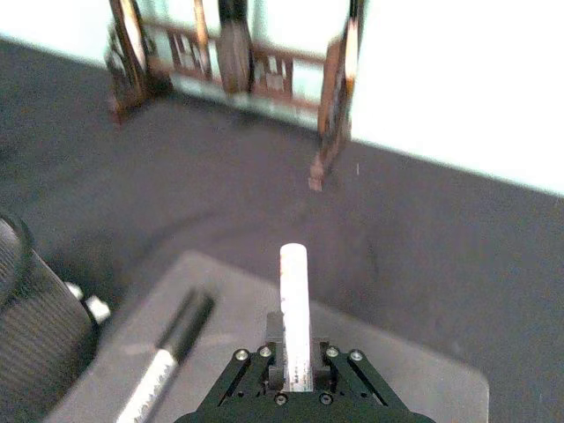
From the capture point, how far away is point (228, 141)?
38.5 centimetres

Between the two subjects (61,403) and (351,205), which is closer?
(61,403)

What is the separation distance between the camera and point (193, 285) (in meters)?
0.259

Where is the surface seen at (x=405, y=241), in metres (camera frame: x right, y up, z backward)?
(0.106, -0.025, -0.292)

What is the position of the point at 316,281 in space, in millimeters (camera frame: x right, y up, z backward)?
(28, -53, -263)

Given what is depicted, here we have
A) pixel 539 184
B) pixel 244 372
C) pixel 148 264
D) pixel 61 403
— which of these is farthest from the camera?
pixel 539 184

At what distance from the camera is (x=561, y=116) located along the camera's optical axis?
29.1 cm

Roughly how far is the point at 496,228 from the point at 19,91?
22.76 inches

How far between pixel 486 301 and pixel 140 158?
34.0cm

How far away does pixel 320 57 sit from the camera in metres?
0.301

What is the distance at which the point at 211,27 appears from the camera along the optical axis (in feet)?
1.263

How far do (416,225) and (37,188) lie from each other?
1.161 feet

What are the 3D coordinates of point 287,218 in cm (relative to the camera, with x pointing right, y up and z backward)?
(0.7, -0.6, -30.7)

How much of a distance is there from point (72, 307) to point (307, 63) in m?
0.262

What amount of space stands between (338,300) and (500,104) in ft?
0.748

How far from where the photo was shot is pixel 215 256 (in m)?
0.277

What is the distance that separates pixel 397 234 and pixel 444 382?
4.72 inches

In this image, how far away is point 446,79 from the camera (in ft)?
1.026

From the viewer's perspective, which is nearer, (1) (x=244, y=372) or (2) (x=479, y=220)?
(1) (x=244, y=372)

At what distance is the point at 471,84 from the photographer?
1.003 ft

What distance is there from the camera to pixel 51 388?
19.3 centimetres

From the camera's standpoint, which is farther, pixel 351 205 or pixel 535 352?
pixel 351 205

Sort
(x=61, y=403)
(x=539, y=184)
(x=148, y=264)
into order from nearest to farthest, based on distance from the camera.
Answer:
(x=61, y=403) → (x=148, y=264) → (x=539, y=184)
